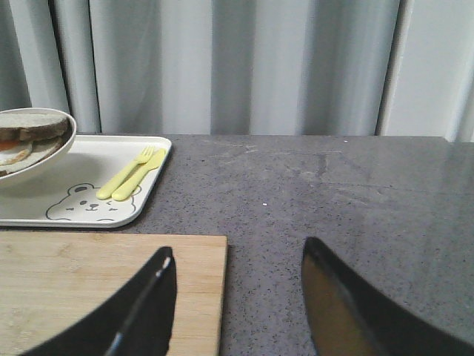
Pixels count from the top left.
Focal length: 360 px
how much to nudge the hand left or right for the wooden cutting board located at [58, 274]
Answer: 17.7 centimeters left
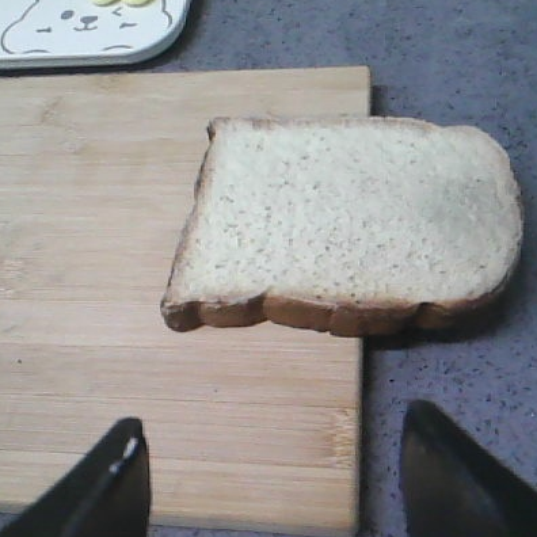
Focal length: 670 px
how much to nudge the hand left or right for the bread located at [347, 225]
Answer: 2.8 centimeters right
